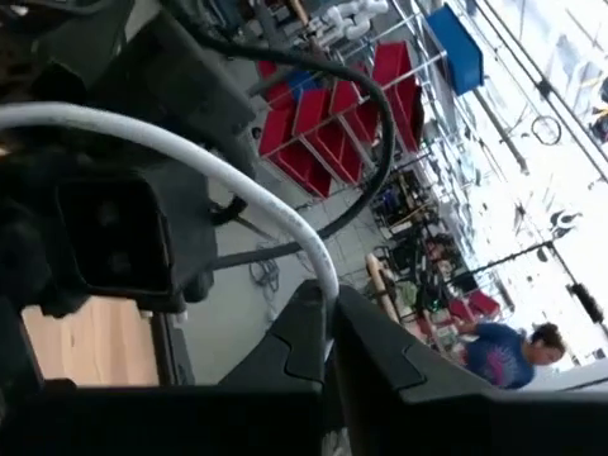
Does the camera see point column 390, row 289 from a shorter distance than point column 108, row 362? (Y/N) N.
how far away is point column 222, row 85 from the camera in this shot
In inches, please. Maybe 7.1 inches.
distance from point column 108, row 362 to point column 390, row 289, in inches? About 81.8 inches.
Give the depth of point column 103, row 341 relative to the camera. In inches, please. Depth: 19.1 inches.
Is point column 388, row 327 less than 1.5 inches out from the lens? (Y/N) N.
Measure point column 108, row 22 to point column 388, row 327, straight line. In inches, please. Looks like 9.9 inches.
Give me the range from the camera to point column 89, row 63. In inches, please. Estimated at 8.4 inches.
